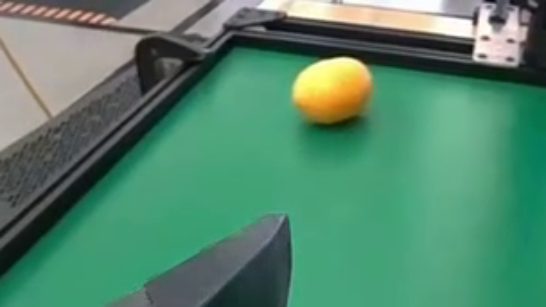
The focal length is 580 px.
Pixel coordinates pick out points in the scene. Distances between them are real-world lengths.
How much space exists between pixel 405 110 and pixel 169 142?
0.729ft

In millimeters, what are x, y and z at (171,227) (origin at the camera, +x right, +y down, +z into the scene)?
(-71, 54, 451)

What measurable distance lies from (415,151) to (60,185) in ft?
0.938

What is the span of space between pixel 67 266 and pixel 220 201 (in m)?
0.113

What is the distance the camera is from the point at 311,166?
1.644 feet

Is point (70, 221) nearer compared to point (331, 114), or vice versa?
point (70, 221)

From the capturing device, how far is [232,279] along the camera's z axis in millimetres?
81

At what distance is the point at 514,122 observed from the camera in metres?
0.534

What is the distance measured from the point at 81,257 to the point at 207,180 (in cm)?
11.1

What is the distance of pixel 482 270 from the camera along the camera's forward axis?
0.384 m

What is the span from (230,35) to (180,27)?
7.568 ft

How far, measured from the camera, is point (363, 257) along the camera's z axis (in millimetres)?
406

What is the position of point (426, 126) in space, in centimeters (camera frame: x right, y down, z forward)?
(14.7, -2.6, 54.1)

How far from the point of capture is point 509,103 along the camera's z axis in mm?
568

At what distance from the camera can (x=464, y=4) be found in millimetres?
3072

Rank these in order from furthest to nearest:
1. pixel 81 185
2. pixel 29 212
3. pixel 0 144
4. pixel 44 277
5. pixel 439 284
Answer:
pixel 0 144
pixel 81 185
pixel 29 212
pixel 44 277
pixel 439 284

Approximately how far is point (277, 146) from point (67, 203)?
0.170 metres

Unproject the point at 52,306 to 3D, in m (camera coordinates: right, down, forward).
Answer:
(-0.133, 0.095, 0.397)

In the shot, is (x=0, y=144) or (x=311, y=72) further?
(x=0, y=144)

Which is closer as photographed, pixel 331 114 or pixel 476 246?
pixel 476 246

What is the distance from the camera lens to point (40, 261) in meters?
0.432

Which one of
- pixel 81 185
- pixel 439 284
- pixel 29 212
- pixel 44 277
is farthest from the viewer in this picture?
pixel 81 185

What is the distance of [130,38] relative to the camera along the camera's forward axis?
2843mm
